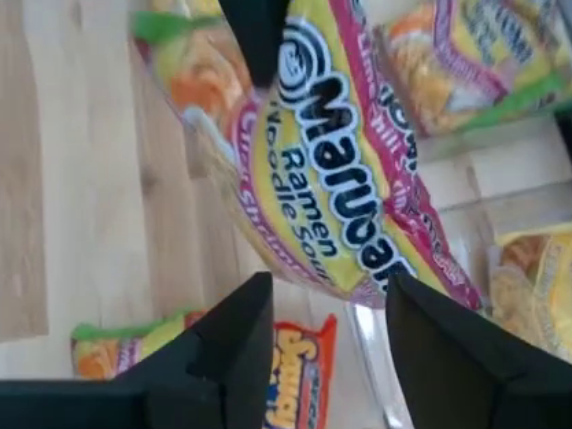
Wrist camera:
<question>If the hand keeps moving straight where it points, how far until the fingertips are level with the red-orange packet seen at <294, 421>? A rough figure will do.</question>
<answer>6 inches.</answer>
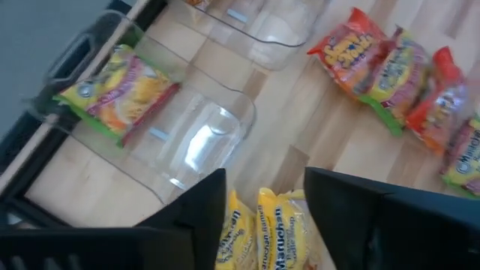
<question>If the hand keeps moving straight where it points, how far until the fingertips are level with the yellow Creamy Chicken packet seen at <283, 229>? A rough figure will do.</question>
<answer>7 inches.</answer>
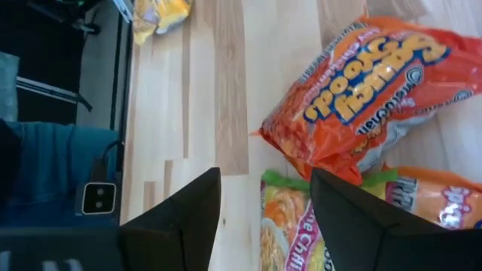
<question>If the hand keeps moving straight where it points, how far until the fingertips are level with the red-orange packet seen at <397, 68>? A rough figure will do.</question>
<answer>2 inches.</answer>
